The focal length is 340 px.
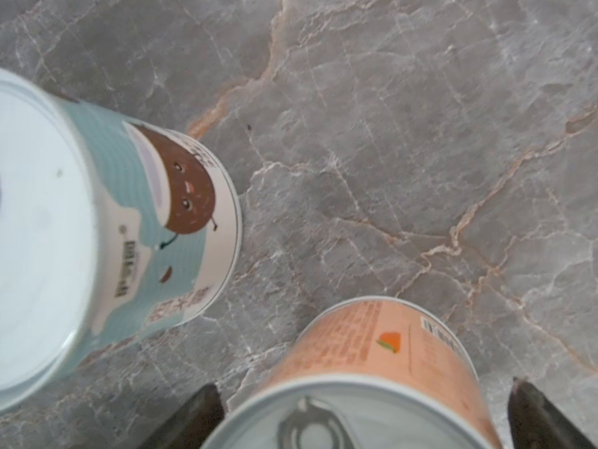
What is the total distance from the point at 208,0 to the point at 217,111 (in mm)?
42

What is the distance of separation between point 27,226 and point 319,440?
7.8 centimetres

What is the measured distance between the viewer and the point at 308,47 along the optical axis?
130 mm

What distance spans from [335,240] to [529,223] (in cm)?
7.0

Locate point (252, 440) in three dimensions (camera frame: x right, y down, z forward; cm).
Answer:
(-0.8, 4.1, 7.3)

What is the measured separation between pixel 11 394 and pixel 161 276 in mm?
36

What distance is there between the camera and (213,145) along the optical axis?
0.466 feet

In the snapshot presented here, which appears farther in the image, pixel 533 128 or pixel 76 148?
pixel 533 128

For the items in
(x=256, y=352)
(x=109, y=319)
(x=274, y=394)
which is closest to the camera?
(x=274, y=394)

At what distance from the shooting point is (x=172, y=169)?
108mm

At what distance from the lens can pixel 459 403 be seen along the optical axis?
65 mm

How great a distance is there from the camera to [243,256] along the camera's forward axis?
0.14 metres

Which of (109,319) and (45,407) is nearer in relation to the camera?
(109,319)

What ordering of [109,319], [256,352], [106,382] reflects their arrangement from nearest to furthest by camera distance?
1. [109,319]
2. [256,352]
3. [106,382]

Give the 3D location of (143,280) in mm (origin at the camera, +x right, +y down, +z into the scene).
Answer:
(-37, 13, 95)

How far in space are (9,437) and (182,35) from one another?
174 millimetres

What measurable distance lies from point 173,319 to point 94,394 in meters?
0.07

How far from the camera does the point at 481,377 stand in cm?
11.3

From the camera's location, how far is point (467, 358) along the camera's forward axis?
11.3 centimetres

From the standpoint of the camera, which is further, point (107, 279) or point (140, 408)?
point (140, 408)

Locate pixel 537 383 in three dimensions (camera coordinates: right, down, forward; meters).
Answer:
(0.084, 0.053, 0.107)

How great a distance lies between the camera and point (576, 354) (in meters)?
0.10

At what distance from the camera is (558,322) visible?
0.10 meters
